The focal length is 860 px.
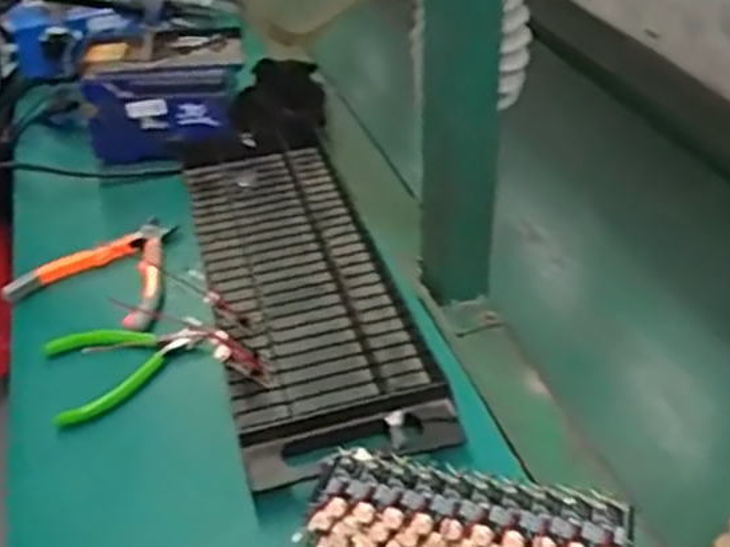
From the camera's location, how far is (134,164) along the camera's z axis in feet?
2.823

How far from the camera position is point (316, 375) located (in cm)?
60.2

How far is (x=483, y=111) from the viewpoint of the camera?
0.563 m

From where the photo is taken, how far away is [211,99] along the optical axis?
0.855 meters

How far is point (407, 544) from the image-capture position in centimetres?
44.9

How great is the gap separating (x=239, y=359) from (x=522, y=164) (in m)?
0.313

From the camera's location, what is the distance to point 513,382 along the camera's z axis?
58.0 centimetres

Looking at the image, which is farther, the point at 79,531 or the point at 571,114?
the point at 571,114

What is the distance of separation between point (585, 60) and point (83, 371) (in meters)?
0.467

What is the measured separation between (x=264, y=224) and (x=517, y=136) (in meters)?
0.229

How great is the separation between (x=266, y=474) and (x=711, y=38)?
0.737m

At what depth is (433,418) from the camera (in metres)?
0.540

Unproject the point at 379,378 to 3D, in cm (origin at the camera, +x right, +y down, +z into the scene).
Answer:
(1.0, 7.2, 58.8)

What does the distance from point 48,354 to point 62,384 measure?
0.048m

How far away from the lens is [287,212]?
2.450ft

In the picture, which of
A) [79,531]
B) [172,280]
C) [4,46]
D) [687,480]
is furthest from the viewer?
[4,46]

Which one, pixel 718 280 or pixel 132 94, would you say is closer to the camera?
pixel 718 280

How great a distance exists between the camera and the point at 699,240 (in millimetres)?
753

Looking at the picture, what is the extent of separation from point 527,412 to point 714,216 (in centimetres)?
30.1

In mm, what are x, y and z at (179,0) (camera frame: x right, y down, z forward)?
(-177, -260, 816)

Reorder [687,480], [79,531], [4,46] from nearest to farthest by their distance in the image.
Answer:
1. [79,531]
2. [687,480]
3. [4,46]

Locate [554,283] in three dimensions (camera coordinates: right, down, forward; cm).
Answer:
(17.3, 0.9, 78.8)
